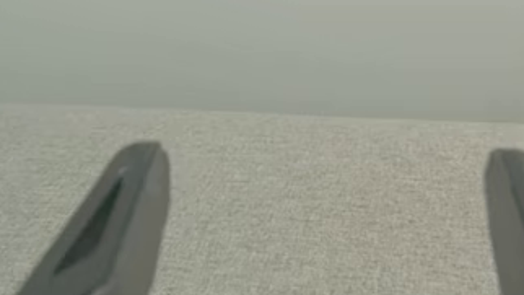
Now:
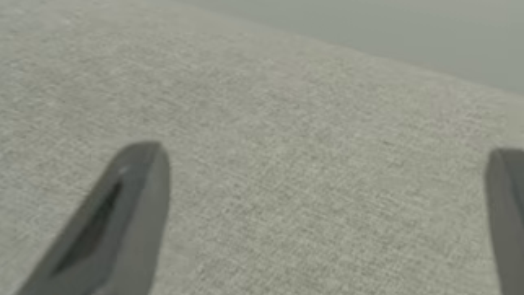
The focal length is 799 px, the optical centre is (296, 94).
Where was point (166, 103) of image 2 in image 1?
out of view
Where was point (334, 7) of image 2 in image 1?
[10, 72]
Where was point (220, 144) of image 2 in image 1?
out of view
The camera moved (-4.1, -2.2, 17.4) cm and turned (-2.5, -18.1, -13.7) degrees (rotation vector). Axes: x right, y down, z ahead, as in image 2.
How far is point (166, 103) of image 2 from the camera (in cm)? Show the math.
Match in image 1: out of view, so can't triangulate
Depth ≈ 31.7 cm
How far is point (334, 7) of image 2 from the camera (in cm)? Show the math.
Match in image 1: (10, 72)
Lens distortion: small
Corrected for the turn = (10, 72) rotated by (2.5, 18.1, 13.7) degrees = (287, 5)
Disparity in x = 287 - 334 = -47 px
Pixels from centre = 287 - 296 = -9 px
Depth = (focal length * move right - pixels from centre * move ahead) / disparity = (799 * (-4.1) - (-9) * 17.4) / (-47) = (-3275.9 - (-156.6)) / (-47) = -3119.3 / (-47) = 66.4 cm
